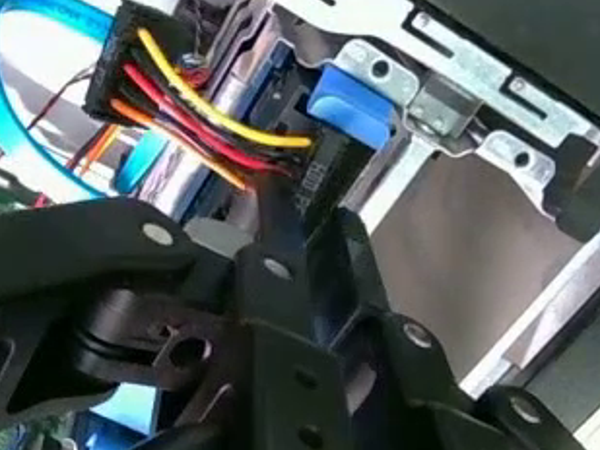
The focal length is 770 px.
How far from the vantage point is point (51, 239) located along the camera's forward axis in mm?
97

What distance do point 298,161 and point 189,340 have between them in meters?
0.06

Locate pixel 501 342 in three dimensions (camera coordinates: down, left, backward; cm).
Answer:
(2.6, -4.4, -17.2)

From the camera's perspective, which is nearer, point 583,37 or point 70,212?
point 70,212

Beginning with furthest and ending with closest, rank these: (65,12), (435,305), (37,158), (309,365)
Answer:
1. (435,305)
2. (65,12)
3. (37,158)
4. (309,365)

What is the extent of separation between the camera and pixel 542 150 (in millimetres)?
161

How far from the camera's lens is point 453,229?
0.870 ft

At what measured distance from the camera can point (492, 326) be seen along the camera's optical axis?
18.8 cm

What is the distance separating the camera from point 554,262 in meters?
0.17

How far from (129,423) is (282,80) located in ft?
0.30

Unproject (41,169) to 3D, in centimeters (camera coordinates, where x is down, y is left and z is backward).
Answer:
(-1.1, 5.1, -15.0)

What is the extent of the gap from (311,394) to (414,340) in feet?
0.13

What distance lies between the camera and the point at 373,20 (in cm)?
13.8

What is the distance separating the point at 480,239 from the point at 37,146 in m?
0.14

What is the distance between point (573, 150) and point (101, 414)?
122 mm

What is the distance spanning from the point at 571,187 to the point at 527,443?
63 millimetres

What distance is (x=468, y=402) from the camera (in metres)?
0.12

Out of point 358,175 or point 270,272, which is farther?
point 358,175

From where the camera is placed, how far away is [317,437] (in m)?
0.09

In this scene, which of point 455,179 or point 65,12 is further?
point 455,179

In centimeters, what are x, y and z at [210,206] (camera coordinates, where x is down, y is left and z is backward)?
(-0.4, 2.2, -18.6)

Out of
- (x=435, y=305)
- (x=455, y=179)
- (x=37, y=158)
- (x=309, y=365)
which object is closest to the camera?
(x=309, y=365)

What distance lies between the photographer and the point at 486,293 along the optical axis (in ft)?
0.71
